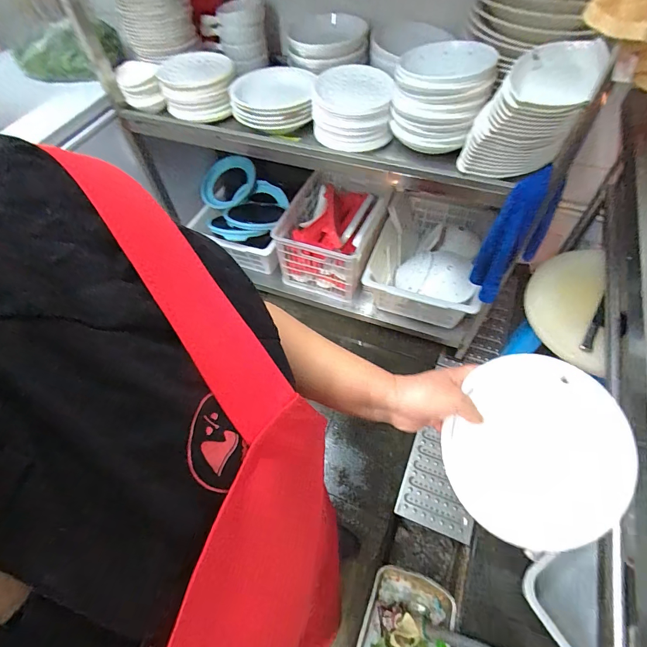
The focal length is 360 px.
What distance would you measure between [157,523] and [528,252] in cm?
105.6

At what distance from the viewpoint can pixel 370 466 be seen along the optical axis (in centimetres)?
125.2

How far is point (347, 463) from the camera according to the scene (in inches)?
49.55

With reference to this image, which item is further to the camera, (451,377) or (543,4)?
(543,4)

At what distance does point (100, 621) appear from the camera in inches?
6.27

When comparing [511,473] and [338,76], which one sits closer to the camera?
[511,473]

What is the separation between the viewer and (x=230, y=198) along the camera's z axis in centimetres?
161.2

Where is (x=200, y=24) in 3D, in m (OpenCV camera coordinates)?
(-0.374, -0.909, 1.123)

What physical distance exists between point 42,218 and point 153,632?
0.698ft

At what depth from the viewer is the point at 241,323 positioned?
0.256 meters

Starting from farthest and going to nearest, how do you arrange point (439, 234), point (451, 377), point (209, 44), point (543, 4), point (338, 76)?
point (439, 234), point (209, 44), point (338, 76), point (543, 4), point (451, 377)

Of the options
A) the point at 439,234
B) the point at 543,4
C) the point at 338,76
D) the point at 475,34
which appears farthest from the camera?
the point at 439,234

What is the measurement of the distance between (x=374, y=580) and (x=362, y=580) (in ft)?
0.123

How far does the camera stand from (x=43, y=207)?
0.618 feet

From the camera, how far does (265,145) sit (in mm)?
1008

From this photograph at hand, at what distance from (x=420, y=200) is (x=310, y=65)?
2.211ft

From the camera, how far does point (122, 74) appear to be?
106.0 cm

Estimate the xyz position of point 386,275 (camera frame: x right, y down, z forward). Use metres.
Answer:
(0.232, -0.176, 1.331)

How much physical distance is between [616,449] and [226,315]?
438mm

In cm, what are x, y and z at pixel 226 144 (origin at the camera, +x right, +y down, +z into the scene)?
(-27.4, -50.9, 104.2)

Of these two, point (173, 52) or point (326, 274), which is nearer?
point (173, 52)

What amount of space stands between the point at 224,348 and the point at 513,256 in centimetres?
94.9

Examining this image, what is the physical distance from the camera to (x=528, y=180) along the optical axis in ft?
2.734
